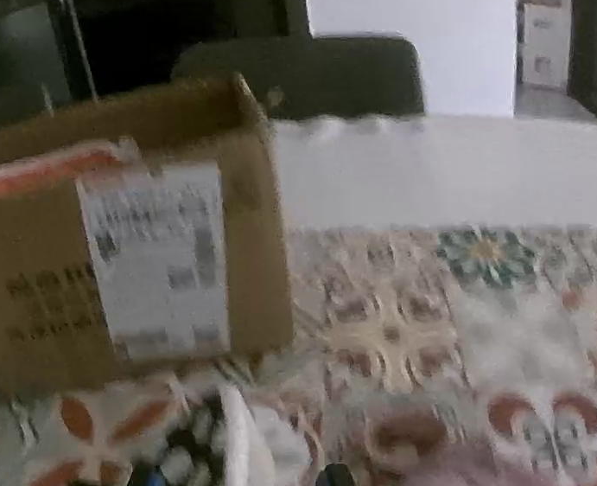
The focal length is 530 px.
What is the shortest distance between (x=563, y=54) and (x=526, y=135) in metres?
3.229

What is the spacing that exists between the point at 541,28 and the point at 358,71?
314.8 cm

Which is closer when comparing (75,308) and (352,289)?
(75,308)

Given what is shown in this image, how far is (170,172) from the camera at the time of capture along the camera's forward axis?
0.878ft

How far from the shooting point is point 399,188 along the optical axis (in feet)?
1.782

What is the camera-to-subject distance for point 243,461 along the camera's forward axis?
0.727 ft

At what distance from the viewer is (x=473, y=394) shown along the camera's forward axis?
30.8cm

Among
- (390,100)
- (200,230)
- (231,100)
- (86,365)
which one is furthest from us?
(390,100)

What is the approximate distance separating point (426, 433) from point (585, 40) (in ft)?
12.287

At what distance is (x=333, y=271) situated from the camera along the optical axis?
42.8 cm

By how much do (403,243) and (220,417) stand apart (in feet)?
0.858

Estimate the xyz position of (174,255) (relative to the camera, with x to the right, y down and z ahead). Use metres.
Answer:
(-0.069, 0.006, 0.293)

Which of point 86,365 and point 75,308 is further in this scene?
point 86,365

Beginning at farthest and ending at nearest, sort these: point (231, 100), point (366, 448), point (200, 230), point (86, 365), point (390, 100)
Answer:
point (390, 100), point (231, 100), point (86, 365), point (200, 230), point (366, 448)

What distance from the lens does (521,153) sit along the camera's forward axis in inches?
23.93

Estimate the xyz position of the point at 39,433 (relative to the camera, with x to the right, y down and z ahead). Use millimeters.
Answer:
(-169, 121, 303)

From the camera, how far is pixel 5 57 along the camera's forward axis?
160.5cm

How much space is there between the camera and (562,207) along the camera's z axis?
0.499 m

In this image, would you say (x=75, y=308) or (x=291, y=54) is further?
(x=291, y=54)

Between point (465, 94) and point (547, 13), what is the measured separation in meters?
2.284

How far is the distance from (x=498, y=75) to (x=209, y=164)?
4.768 ft

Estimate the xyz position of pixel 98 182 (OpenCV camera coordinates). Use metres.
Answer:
(-0.101, -0.034, 0.261)

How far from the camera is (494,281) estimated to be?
402 mm
